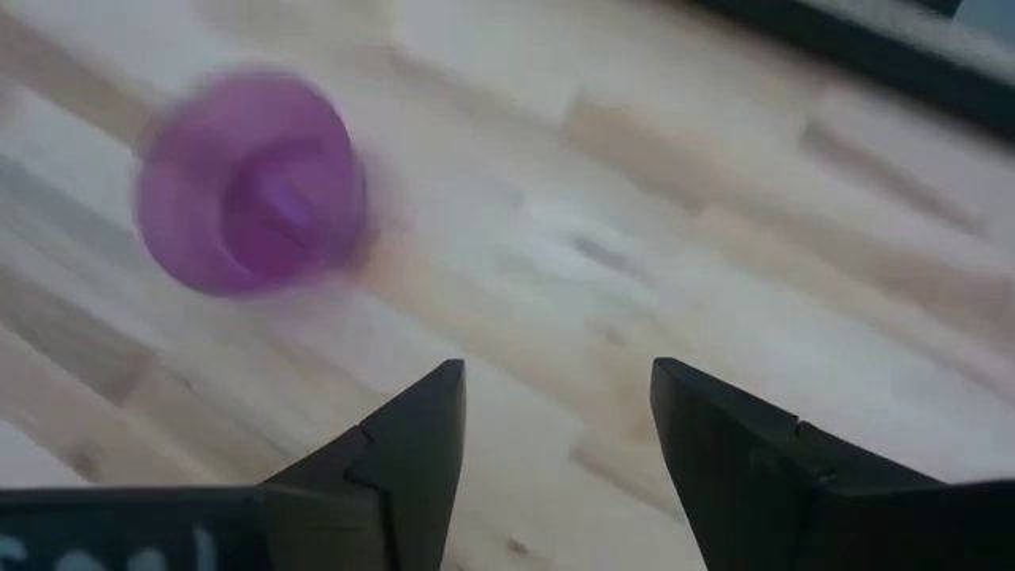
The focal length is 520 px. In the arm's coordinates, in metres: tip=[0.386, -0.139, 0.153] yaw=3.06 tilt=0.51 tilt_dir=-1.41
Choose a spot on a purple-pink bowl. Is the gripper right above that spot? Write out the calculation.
Purple-pink bowl: pixel (251, 199)
Spot straight below the gripper: (570, 365)
Offset right in the picture ≈ -0.184 m
Offset up in the picture ≈ 0.096 m
Picture right, in the arm's axes = (cos(yaw), sin(yaw)) = (cos(3.06), sin(3.06)) = (-0.997, 0.082)
Picture up, in the arm's axes = (-sin(yaw), cos(yaw)) = (-0.082, -0.997)
Move = offset right · picture right + offset up · picture up = -0.184 · (-0.997, 0.082) + 0.096 · (-0.082, -0.997) = (0.176, -0.111) m
Goal = tip + move = (0.386, -0.139) + (0.176, -0.111) = (0.562, -0.250) m
Distance to move = √(0.176² + (-0.111)²) = 0.208 m
Lined up (within 0.02 m)? 0.208 ≥ 0.02, so no
